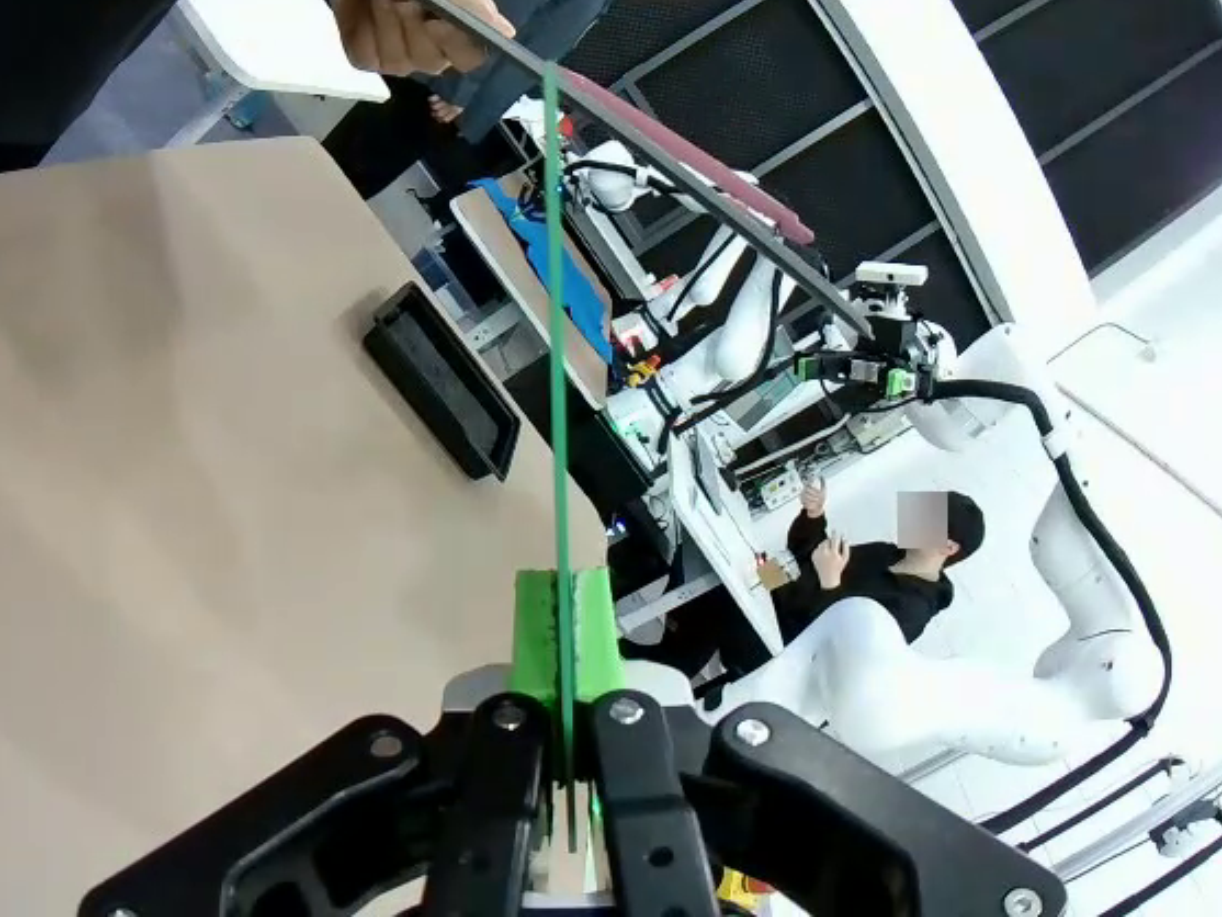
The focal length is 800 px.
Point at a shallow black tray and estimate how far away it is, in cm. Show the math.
Location: (433, 374)
Endpoints: (382, 305), (507, 464)
Apparent size = sqrt((507 - 382)**2 + (464 - 305)**2) = 202 px
Real size ~ 18.6 cm
Distance = focal length * real size / apparent size = 800 * 18.6 / 202 = 73.7 cm
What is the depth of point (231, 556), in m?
0.397
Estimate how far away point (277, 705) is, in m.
0.364
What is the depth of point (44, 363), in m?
0.340
